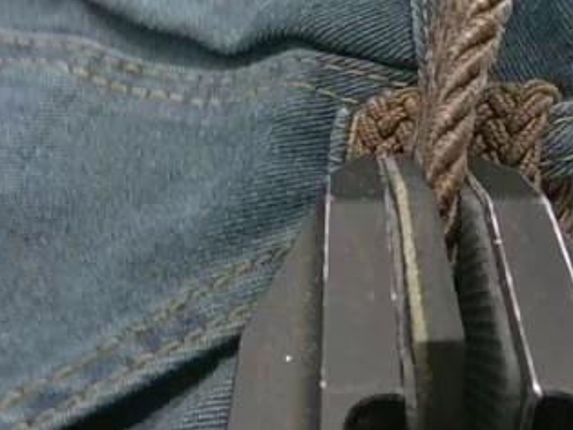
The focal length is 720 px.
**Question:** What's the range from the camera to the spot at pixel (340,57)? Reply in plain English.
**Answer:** Estimated at 14.6 centimeters.

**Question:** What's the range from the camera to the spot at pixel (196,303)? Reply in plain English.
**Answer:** Estimated at 12.8 centimeters.

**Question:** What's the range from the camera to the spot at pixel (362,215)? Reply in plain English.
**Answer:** Estimated at 7.1 centimeters.

